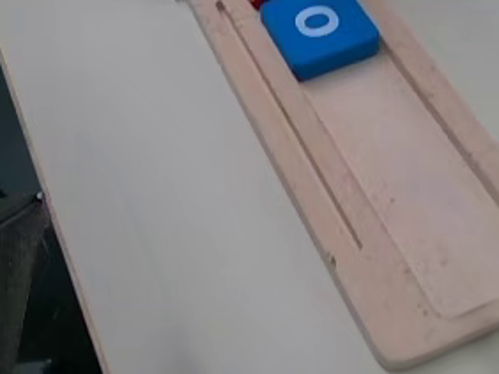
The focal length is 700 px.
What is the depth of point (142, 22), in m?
0.26
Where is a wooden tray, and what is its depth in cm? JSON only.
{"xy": [400, 185], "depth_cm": 20.1}
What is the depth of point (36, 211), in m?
0.10
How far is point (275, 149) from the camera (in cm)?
21.4
